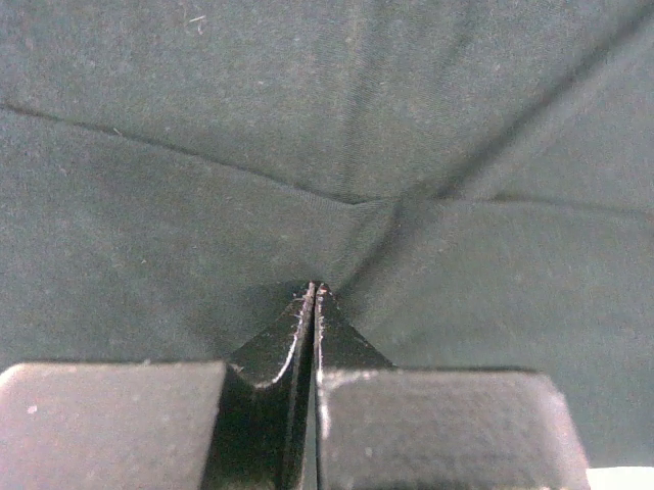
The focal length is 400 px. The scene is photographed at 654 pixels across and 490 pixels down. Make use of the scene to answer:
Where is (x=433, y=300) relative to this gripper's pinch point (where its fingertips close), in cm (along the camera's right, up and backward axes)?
(4.7, 0.4, -0.8)

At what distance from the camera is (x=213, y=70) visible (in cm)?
13.0

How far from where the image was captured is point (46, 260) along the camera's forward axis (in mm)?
137

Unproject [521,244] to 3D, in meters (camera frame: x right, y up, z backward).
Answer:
(0.074, 0.001, -0.156)

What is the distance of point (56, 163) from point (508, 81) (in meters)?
0.157

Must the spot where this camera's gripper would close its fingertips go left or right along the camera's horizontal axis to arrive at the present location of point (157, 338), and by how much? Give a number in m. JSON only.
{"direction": "left", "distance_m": 0.057}

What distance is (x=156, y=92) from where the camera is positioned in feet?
0.424

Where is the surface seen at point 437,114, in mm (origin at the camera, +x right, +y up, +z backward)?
(36, 47, -138)

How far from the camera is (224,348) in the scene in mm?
151

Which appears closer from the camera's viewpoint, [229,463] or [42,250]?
[229,463]

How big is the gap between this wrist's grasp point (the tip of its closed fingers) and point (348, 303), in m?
0.014

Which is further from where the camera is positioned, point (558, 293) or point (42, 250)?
point (558, 293)

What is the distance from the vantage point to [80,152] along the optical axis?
131 millimetres

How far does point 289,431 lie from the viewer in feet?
0.218

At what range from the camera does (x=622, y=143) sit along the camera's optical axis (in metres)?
0.152

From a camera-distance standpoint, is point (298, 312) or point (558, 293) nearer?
point (298, 312)

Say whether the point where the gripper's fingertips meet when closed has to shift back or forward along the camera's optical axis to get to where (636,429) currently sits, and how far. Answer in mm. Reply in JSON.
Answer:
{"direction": "forward", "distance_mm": 32}

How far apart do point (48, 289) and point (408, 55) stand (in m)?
0.149

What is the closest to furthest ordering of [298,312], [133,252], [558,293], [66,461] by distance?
[66,461] < [298,312] < [133,252] < [558,293]

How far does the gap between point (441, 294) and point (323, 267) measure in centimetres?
4.9

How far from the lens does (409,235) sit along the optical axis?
0.477 ft

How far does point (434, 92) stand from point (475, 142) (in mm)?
23

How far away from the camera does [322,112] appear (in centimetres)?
13.4

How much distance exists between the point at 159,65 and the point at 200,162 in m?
0.033

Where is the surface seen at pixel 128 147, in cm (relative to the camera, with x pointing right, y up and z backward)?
(-6.9, 3.4, -13.2)

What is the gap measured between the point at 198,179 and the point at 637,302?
18.6cm

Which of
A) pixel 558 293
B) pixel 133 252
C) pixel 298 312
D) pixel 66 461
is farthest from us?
pixel 558 293
